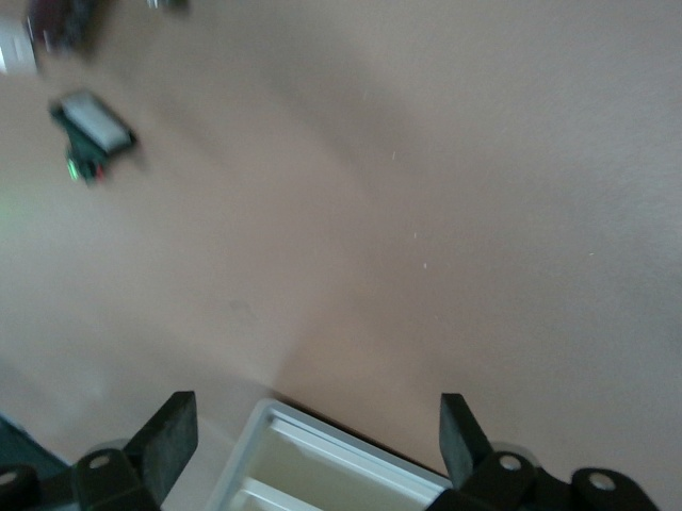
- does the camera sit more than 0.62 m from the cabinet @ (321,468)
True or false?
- false
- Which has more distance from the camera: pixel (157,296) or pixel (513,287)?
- pixel (157,296)
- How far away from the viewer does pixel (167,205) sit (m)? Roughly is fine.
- 0.34 m
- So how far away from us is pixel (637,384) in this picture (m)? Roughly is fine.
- 0.31 m
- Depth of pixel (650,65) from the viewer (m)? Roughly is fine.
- 0.22 m
